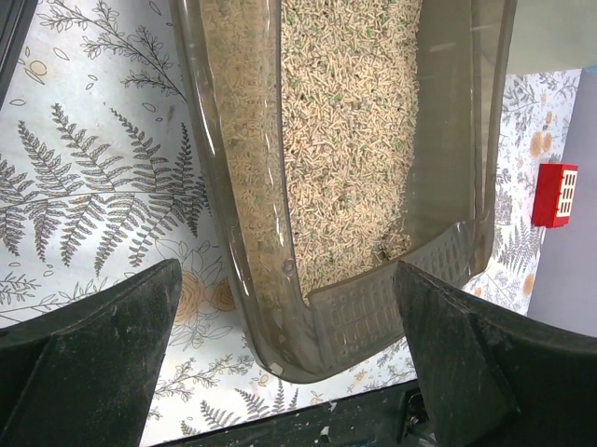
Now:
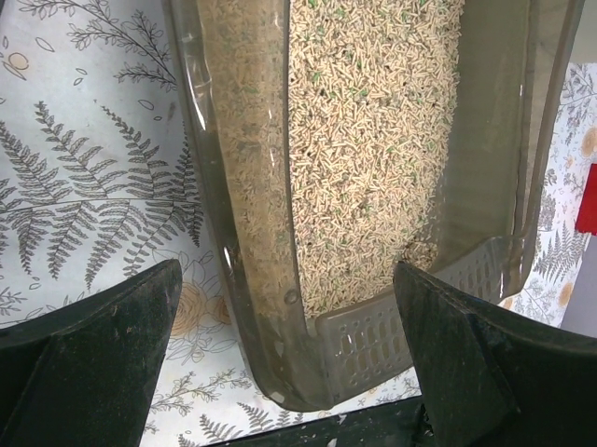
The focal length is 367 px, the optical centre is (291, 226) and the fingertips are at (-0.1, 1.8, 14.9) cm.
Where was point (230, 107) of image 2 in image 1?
[223, 108]
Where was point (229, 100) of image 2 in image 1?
[222, 102]
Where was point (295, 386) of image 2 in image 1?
[293, 352]
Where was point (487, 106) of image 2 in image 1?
[444, 109]
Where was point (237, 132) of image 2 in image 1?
[230, 130]
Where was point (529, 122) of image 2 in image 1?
[480, 121]
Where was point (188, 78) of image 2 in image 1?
[195, 78]
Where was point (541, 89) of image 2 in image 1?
[487, 92]
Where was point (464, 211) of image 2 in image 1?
[431, 204]
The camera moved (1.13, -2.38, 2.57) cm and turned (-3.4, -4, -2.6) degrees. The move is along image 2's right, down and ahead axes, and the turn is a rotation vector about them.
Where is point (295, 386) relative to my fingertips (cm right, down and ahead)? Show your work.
Same point in image 1: (293, 352)
Lens distortion: small
Without the rotation = (293, 352) rotated by (3.4, 4, 2.6) degrees = (313, 329)
Shift in y = 329 - 386 = -57 px
Pixels from centre = 329 - 226 = 103 px
Depth = (focal length * move down - pixels from centre * move ahead) / shift = (367 * (-2.38) - 103 * 2.57) / (-57) = (-873.46 - 264.71) / (-57) = -1138.17 / (-57) = 20.0 cm
Right of the camera = (x - centre x) * depth / focal length = (295 - 291) * 20.0 / 367 = 0.2 cm
Down from the camera = (y - centre y) * depth / focal length = (386 - 226) * 20.0 / 367 = 8.7 cm
From the fingertips = (right, down, depth) - fingertips = (0.2, 8.7, 20.0) - (-0.1, 1.8, 14.9) = (0.3, 6.9, 5.1) cm
Between the fingers? no
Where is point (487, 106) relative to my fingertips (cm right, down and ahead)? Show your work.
Same point in image 1: (444, 109)
Lens distortion: small
Without the rotation = (444, 109) rotated by (3.4, 4, 2.6) degrees = (485, 88)
Shift in y = 88 - 106 = -18 px
Pixels from centre = 88 - 226 = -138 px
Depth = (focal length * move down - pixels from centre * move ahead) / shift = (367 * (-2.38) - (-138) * 2.57) / (-18) = (-873.46 - (-354.66)) / (-18) = -518.8 / (-18) = 28.8 cm
Right of the camera ≈ 15.6 cm
Down from the camera ≈ -9.6 cm
From the fingertips = (right, down, depth) - fingertips = (15.6, -9.6, 28.8) - (-0.1, 1.8, 14.9) = (15.7, -11.4, 13.9) cm
Between the fingers? no
